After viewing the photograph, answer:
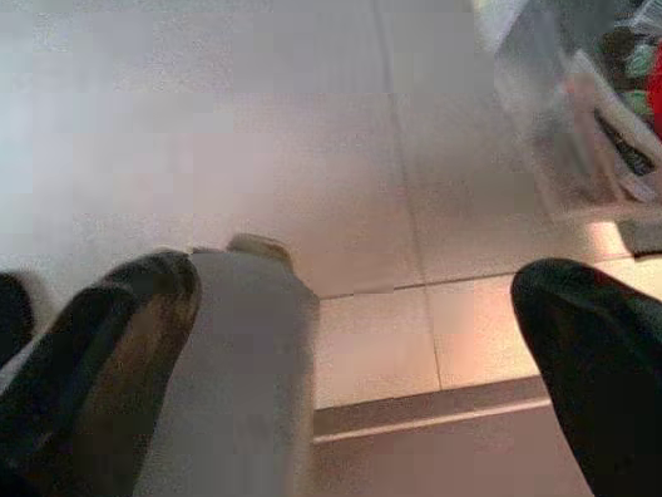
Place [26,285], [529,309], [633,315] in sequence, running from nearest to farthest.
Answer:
[633,315] < [529,309] < [26,285]

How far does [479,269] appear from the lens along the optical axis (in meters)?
0.566

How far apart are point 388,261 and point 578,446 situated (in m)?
0.479

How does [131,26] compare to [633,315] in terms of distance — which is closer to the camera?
[633,315]

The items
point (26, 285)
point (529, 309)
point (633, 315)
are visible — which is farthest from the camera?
point (26, 285)

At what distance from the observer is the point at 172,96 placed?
1.725 ft

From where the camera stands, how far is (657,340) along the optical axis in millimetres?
68

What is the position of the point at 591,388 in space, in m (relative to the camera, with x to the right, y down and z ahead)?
(0.040, 0.022, 0.081)

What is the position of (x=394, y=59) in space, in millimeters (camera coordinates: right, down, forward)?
(70, -208, 554)

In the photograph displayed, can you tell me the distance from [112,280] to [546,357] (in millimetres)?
76

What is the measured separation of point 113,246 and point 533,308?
0.504 meters

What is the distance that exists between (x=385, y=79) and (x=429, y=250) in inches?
7.64

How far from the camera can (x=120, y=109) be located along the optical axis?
0.520m

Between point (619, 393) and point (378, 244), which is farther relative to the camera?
point (378, 244)

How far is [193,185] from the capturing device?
531 mm

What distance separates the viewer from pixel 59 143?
1.689 ft

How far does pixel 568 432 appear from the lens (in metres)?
0.088

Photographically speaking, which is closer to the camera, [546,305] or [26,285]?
[546,305]

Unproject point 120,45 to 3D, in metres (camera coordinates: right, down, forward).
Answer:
(-0.221, -0.213, 0.518)

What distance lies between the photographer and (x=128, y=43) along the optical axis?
519mm

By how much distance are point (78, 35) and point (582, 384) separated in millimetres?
580

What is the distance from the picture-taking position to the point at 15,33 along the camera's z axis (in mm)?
506

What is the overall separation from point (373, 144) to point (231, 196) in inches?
6.47
